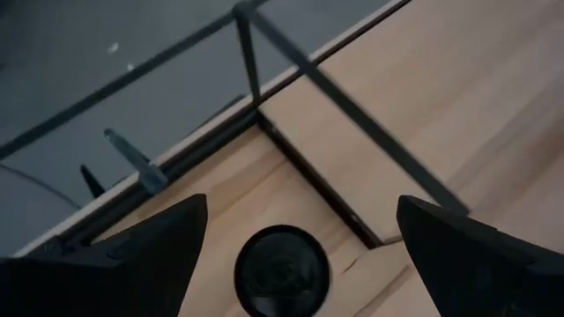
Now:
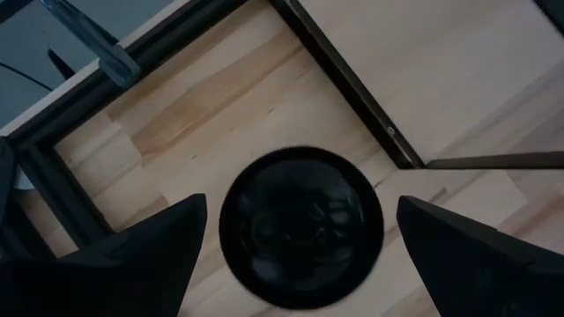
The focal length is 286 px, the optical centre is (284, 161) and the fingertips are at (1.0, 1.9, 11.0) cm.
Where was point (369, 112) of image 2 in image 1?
[339, 205]
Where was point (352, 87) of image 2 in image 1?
[324, 188]
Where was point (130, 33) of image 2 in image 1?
[159, 155]
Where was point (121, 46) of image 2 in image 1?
[155, 164]
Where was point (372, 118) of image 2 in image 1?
[342, 209]
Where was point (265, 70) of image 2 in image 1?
[260, 178]
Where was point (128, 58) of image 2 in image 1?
[159, 172]
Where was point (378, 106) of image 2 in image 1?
[343, 200]
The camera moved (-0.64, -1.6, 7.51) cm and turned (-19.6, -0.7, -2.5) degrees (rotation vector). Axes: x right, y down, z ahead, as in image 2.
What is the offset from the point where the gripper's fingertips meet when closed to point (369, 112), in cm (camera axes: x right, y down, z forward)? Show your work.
In image 1: (339, 205)
Lens distortion: small
Without the rotation = (339, 205) rotated by (19.6, 0.7, 2.5) degrees = (343, 109)
Disparity in x = 343 - 369 = -26 px
Pixels from centre = 343 - 284 = 59 px
Depth = (focal length · move right - pixels from centre · move ahead) / disparity = (286 · (-0.64) - 59 · 7.51) / (-26) = (-183.04 - 443.09) / (-26) = -626.13 / (-26) = 24.1 cm
Right of the camera = (x - centre x) · depth / focal length = (369 - 284) · 24.1 / 286 = 7.2 cm
Down from the camera = (y - centre y) · depth / focal length = (112 - 161) · 24.1 / 286 = -4.1 cm
From the fingertips = (right, down, depth) - fingertips = (7.2, -4.1, 24.1) - (1.0, 1.9, 11.0) = (6.2, -6.0, 13.1) cm
Between the fingers? no
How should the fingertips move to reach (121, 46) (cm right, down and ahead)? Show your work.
In image 1: (155, 164)
Lens distortion: small
Without the rotation = (155, 164) rotated by (19.6, 0.7, 2.5) degrees = (154, 57)
Disparity in x = 154 - 121 = 33 px
Pixels from centre = 154 - 284 = -130 px
Depth = (focal length · move right - pixels from centre · move ahead) / disparity = (286 · (-0.64) - (-130) · 7.51) / 33 = (-183.04 - (-976.3)) / 33 = 793.26 / 33 = 24.0 cm
Right of the camera ≈ -13.8 cm
Down from the camera ≈ -9.8 cm
From the fingertips = (right, down, depth) - fingertips = (-13.8, -9.8, 24.0) - (1.0, 1.9, 11.0) = (-14.8, -11.7, 13.0) cm
Between the fingers? no
